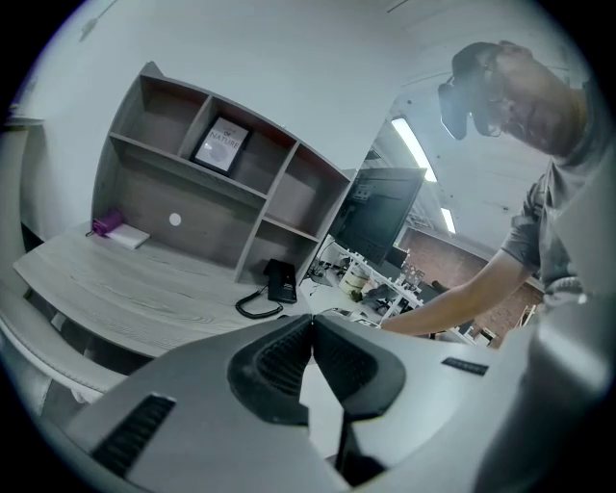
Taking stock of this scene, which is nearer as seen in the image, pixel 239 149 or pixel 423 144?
pixel 239 149

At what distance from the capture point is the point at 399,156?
220.7 cm

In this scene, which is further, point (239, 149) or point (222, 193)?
point (222, 193)

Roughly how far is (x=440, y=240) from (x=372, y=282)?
9.156 ft

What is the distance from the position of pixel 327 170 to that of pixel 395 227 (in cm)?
56.3

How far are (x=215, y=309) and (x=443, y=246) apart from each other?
5.567 m

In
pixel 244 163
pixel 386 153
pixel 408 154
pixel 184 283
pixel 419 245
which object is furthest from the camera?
pixel 419 245

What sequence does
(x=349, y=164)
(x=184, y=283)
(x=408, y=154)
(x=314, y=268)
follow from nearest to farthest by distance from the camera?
1. (x=184, y=283)
2. (x=349, y=164)
3. (x=314, y=268)
4. (x=408, y=154)

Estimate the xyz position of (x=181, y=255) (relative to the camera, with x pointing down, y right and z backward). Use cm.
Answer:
(3.8, -51.1, -46.5)

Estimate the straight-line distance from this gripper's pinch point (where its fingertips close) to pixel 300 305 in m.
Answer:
0.520

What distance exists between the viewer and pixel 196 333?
261 millimetres

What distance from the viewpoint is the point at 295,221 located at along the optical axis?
655 mm

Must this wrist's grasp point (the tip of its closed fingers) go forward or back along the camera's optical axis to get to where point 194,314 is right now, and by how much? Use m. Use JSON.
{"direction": "forward", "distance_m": 0.193}

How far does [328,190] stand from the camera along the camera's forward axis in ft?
2.098

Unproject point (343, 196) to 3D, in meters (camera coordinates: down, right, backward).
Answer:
(-0.199, 0.133, -0.564)

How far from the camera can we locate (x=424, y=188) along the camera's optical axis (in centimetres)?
264.6

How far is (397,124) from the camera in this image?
119.6cm

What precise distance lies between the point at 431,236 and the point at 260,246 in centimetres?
541.4

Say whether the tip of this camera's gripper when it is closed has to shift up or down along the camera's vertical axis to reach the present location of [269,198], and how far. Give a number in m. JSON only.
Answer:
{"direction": "up", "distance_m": 0.207}

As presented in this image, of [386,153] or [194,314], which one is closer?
[194,314]

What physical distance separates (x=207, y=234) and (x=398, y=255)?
8.666ft

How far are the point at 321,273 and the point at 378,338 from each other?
1313 millimetres

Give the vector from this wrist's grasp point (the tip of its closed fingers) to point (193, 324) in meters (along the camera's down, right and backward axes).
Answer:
(0.142, -0.295, -0.166)

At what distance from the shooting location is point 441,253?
3.668m

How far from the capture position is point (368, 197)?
97.4 cm

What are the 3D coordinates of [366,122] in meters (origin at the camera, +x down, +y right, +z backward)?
(-0.633, 0.287, -0.585)

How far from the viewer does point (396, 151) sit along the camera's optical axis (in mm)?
2145
